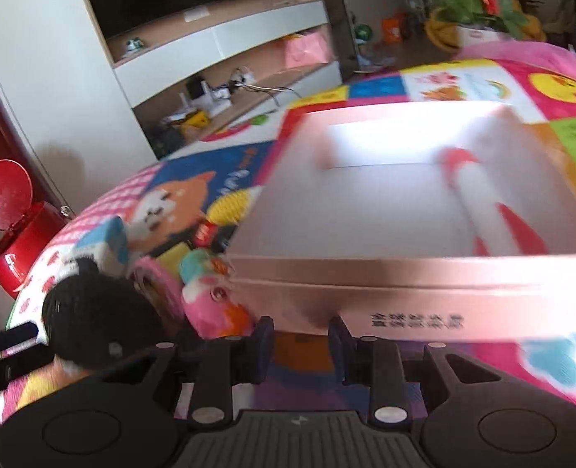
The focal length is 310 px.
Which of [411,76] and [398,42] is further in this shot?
[398,42]

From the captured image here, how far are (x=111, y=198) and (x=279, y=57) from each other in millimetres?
2021

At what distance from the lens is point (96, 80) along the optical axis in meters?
0.904

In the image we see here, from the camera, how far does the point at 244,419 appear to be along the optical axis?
0.054 metres

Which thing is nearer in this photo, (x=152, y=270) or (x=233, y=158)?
(x=152, y=270)

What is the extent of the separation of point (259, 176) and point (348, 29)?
253.0 cm

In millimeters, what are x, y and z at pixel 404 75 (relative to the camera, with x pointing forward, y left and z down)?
(472, -202, -284)

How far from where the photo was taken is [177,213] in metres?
0.352

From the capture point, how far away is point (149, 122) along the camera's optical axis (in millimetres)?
1384

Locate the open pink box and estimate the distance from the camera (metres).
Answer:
(420, 299), 0.127 metres

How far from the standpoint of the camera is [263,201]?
0.625 feet

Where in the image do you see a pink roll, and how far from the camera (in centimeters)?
(158, 278), 21.5 centimeters

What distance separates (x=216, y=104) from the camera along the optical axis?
163.3 centimetres

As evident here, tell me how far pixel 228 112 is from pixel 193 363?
1686 millimetres

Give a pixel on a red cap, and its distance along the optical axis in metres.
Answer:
(459, 157), 0.234 metres

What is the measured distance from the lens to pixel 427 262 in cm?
11.7

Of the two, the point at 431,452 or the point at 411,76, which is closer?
the point at 431,452

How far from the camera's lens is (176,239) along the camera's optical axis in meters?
0.281

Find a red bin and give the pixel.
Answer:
(17, 237)

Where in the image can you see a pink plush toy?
(208, 299)

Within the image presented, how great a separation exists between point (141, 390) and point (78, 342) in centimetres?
15.8

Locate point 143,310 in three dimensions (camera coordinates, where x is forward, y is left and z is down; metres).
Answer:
(0.191, 0.100, 0.051)
